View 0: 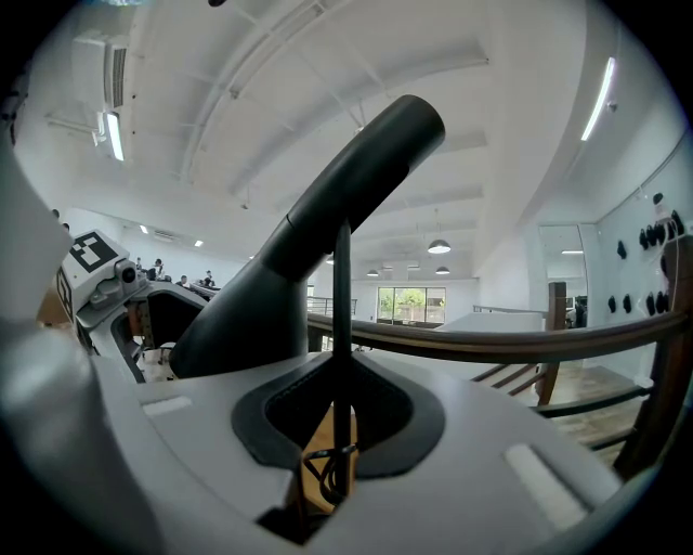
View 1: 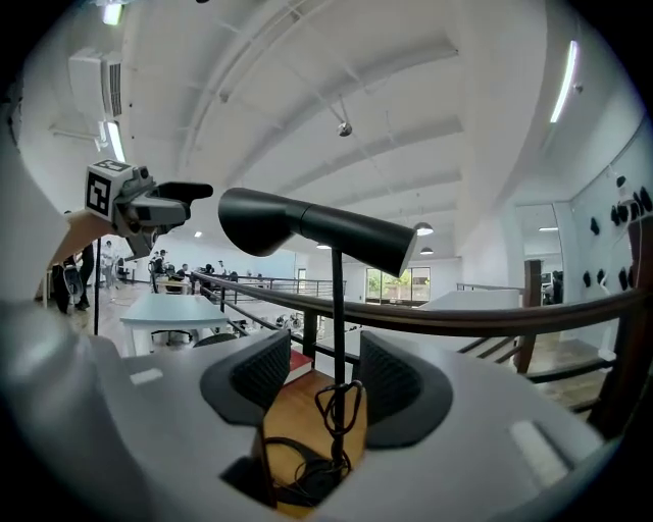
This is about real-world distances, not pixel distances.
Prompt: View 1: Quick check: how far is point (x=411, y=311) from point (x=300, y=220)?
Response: About 0.54 meters

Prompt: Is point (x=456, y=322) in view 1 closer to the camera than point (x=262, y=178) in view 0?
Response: Yes

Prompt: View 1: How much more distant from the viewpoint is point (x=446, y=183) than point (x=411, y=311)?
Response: About 2.73 meters

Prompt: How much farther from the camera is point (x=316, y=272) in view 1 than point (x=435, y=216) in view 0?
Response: 1.25 meters

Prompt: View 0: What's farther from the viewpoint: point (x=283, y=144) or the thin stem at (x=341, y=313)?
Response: Point (x=283, y=144)

